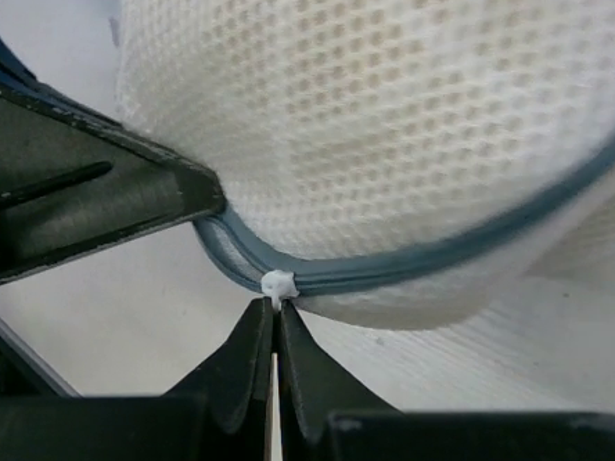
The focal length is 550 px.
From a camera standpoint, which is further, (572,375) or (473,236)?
(572,375)

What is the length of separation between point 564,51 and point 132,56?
0.388ft

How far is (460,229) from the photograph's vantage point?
0.118 meters

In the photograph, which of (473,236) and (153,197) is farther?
(153,197)

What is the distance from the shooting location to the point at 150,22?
0.498 feet

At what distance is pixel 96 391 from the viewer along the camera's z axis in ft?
1.314

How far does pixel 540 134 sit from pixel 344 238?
1.97 inches

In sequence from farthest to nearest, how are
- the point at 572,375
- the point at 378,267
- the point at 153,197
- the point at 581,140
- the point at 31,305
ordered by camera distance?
the point at 31,305, the point at 572,375, the point at 153,197, the point at 378,267, the point at 581,140

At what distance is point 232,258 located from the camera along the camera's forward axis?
0.163 meters

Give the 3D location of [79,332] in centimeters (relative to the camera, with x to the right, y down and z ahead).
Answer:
(-17.9, 8.0, 41.7)

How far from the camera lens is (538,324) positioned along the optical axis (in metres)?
0.222

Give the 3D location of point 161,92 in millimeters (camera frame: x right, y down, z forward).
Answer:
(-43, -41, 159)

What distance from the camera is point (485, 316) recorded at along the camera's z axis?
0.771 feet

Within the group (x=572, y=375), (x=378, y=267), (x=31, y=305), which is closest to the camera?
(x=378, y=267)

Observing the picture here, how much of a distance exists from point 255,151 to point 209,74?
24 mm

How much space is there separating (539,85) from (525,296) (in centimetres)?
14.1

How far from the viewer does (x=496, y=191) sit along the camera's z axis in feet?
0.365

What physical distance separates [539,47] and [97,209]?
127mm

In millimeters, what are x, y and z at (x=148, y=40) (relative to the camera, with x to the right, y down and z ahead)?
(-46, -54, 154)

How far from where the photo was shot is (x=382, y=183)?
0.407 ft

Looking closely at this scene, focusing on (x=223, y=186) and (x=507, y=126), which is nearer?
(x=507, y=126)

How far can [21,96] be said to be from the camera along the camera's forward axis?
15.3 cm

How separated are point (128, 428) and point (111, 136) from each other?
0.464ft
